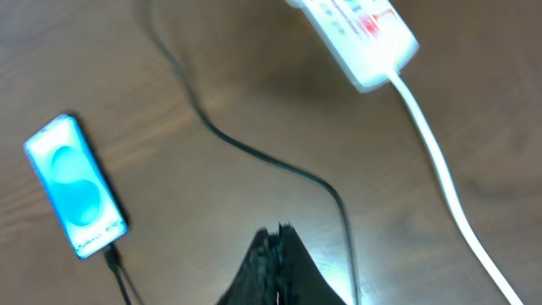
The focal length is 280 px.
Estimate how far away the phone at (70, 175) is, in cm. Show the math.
Physical size ≈ 16.5 cm
Edge pixels: (46, 125), (105, 246)
Apparent size = sqrt((105 - 46)^2 + (246 - 125)^2) = 135 px
Distance from the camera = focal length * physical size / apparent size = 280 * 16.5 / 135 = 34.2 cm
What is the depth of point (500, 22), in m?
0.253
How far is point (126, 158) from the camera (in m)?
0.318
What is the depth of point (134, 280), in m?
0.308
